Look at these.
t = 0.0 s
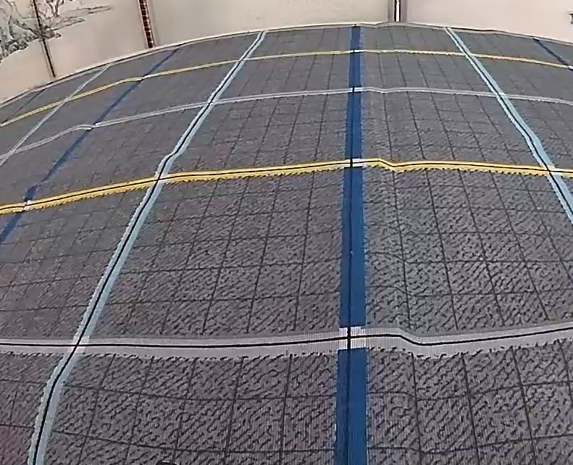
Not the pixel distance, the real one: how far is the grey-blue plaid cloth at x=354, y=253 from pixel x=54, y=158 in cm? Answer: 25.6 cm
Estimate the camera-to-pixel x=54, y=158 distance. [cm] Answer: 30.6 cm
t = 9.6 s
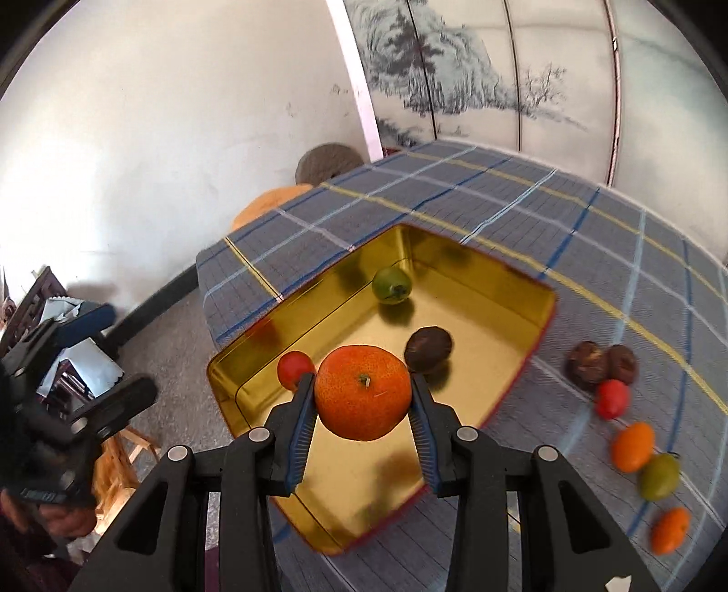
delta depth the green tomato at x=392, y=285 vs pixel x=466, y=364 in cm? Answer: 3.4 cm
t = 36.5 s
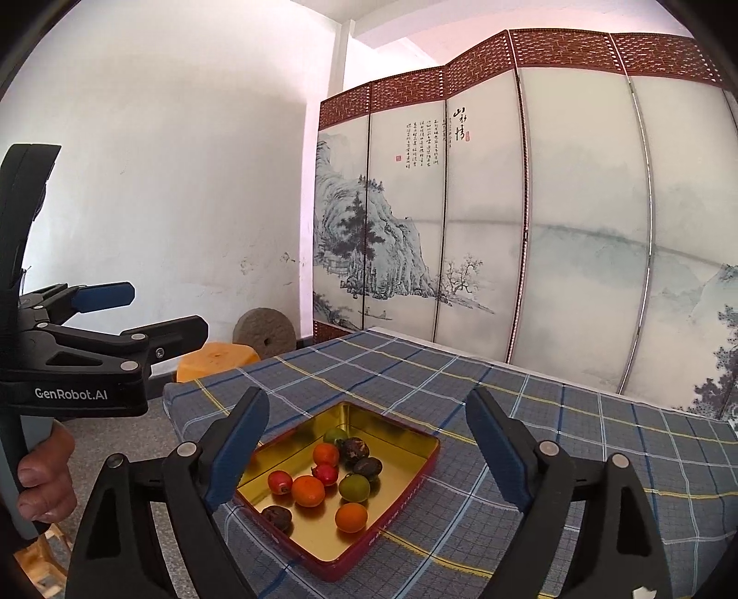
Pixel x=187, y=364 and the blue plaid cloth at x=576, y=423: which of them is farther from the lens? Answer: pixel x=187, y=364
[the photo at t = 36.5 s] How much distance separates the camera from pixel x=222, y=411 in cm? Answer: 44.5 cm
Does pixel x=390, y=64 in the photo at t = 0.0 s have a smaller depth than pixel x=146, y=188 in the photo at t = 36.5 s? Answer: yes
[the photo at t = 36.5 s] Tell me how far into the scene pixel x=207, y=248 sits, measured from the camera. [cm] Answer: 148.6 cm
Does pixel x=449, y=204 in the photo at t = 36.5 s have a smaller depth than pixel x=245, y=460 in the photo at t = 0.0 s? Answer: no
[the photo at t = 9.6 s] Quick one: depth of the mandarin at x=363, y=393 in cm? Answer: 9.2 cm
